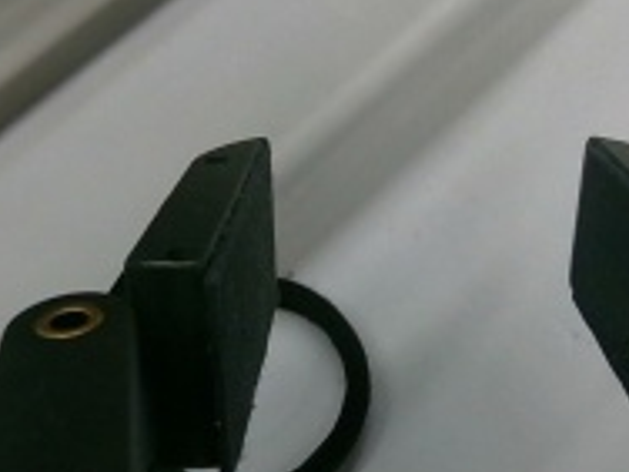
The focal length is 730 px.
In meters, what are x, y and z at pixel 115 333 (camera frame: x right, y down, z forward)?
(-0.020, 0.010, 0.076)

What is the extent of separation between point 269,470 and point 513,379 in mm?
53

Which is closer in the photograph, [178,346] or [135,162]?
[178,346]

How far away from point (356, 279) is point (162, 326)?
3.19 inches

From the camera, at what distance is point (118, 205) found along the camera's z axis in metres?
0.17

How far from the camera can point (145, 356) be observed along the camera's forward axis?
0.269 ft

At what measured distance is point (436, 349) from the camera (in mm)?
151

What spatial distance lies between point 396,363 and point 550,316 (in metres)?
0.03

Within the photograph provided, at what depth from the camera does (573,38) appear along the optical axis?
6.76 inches

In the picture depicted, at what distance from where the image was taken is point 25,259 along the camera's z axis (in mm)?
167

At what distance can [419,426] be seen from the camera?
0.479ft

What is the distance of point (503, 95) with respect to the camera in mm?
169

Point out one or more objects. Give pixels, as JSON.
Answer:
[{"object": "small black rubber ring", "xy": [316, 393]}]

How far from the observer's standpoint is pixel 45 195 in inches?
6.78

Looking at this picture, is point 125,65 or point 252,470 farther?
point 125,65

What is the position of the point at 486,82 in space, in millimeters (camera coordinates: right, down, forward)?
(41, -37, 170)

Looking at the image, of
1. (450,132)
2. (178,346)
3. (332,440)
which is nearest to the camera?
(178,346)

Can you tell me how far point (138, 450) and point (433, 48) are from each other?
0.14 meters
